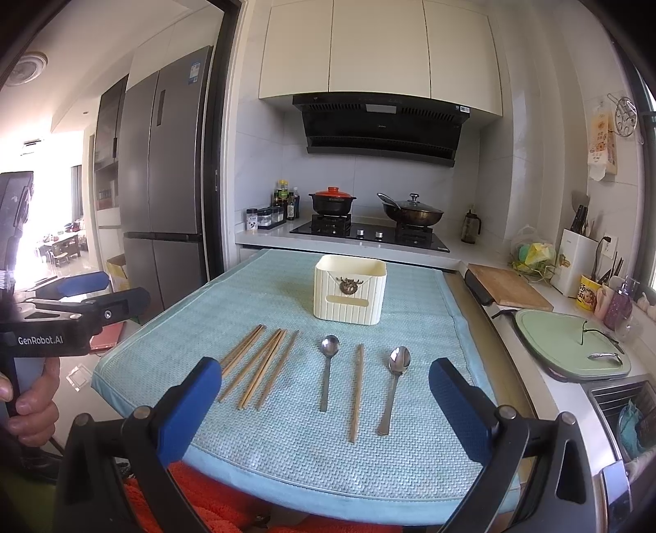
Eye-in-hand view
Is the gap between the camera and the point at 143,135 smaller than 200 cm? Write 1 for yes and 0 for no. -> 1
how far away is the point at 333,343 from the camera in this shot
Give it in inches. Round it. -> roughly 19 in
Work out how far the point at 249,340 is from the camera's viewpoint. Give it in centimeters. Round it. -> roughly 51 cm
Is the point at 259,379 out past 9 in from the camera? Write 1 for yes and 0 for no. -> 1
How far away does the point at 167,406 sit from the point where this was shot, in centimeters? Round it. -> roughly 7 cm
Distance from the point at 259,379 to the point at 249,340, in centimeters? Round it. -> roughly 13 cm
